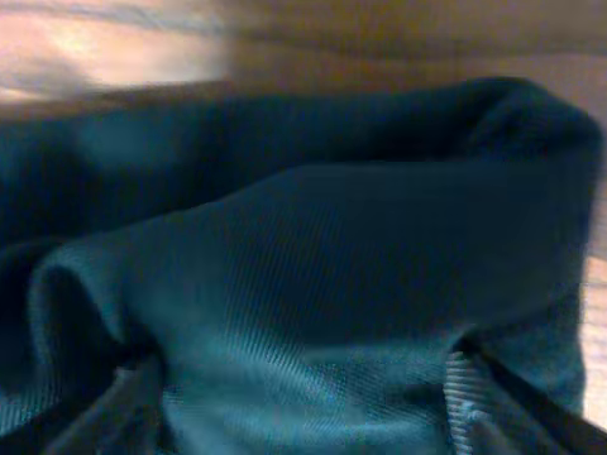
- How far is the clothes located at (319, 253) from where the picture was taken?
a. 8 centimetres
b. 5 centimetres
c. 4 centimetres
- a
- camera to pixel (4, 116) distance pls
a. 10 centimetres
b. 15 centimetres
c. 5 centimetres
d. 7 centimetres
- a
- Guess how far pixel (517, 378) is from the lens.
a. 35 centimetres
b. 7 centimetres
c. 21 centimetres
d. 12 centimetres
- b
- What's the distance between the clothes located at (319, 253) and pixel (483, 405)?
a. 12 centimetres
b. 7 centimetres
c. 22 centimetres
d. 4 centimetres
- d
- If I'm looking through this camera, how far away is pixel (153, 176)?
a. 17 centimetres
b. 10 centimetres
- b
